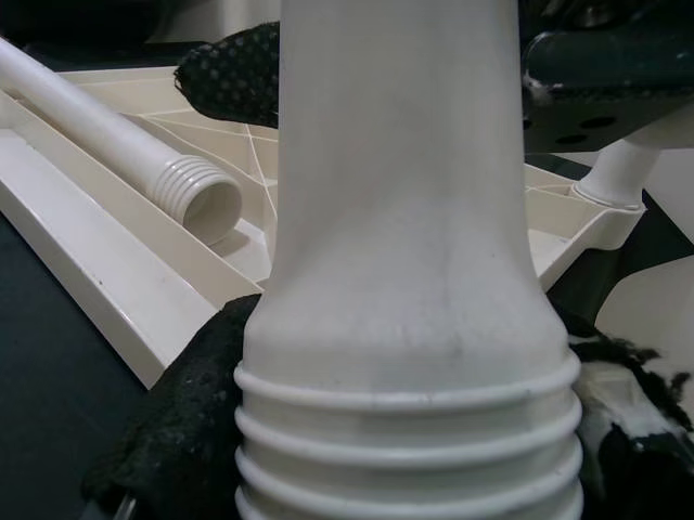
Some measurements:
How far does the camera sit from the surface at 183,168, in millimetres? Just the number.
229
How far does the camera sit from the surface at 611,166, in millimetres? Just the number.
335
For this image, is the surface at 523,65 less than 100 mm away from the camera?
yep
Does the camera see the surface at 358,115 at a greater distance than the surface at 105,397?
nope
